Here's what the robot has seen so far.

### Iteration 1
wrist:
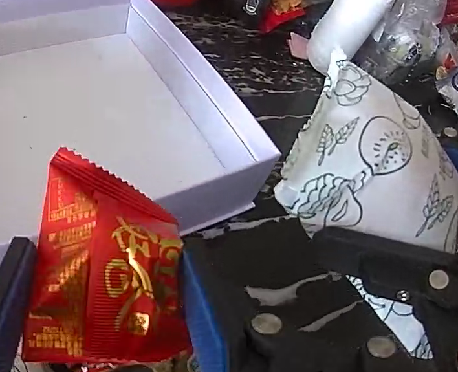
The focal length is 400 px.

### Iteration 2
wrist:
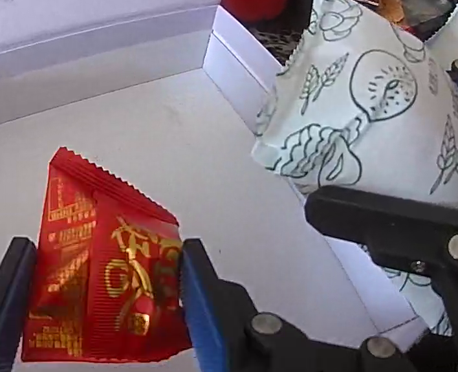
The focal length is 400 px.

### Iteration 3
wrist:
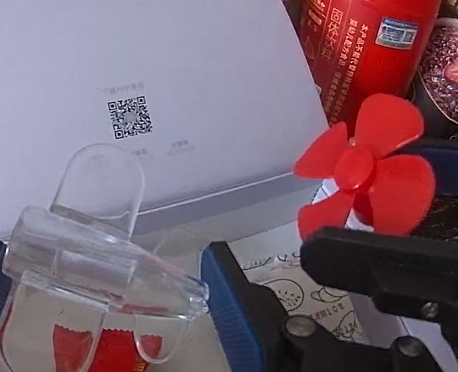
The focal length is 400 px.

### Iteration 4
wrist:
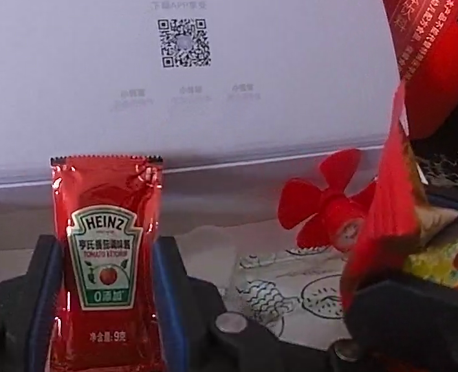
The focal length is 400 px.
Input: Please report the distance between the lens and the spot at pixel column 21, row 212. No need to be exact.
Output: About 13 centimetres.
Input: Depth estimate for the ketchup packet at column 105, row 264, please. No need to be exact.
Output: About 11 centimetres.
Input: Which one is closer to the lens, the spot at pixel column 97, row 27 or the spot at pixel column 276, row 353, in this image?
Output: The spot at pixel column 276, row 353.
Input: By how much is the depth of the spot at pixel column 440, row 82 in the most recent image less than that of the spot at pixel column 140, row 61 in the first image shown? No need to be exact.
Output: 13 centimetres.
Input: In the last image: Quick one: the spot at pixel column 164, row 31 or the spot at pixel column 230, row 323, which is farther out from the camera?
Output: The spot at pixel column 164, row 31.
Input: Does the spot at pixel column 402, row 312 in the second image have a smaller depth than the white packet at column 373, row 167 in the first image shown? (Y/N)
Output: N.
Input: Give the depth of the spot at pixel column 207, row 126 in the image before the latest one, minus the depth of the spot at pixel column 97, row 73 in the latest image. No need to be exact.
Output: 7 centimetres.
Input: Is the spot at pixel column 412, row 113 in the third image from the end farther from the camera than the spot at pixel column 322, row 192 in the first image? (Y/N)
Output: N.
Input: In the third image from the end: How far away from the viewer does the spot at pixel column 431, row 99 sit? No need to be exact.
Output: About 10 centimetres.
